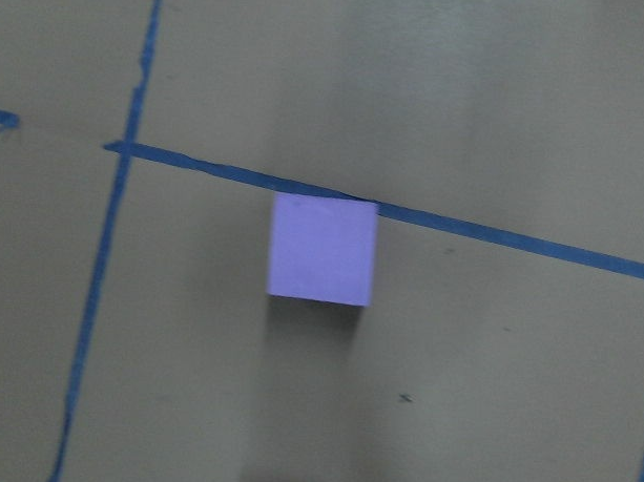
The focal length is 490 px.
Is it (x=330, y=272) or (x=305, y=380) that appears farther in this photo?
(x=305, y=380)

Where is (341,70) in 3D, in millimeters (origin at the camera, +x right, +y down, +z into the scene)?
(14, -120, 342)

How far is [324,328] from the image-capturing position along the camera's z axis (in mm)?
343

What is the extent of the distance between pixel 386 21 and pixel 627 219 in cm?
21.4

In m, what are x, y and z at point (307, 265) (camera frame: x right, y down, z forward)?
(-0.009, 0.014, 0.283)

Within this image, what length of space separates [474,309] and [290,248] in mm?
140

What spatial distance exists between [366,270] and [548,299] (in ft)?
0.45

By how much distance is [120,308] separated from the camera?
35.5 centimetres

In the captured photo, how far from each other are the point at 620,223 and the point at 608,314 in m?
0.06

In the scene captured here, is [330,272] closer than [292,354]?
Yes

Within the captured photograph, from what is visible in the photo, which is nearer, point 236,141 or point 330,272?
point 330,272

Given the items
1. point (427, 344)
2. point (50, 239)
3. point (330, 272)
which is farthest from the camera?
point (50, 239)

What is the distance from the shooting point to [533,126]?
331mm

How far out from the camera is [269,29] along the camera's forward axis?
0.35m

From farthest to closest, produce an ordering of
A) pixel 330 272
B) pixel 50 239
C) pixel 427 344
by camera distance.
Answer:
pixel 50 239
pixel 427 344
pixel 330 272

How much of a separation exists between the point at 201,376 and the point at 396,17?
0.29 meters

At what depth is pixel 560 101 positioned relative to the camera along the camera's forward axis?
33.0 centimetres

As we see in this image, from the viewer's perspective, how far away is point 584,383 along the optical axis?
328 mm

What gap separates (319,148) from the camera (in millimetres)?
343

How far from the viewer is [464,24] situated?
1.099 feet

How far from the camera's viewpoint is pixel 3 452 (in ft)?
1.19

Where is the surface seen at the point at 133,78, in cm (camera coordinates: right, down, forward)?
(-13.7, -11.9, 35.5)

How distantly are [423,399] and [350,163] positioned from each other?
0.17 meters
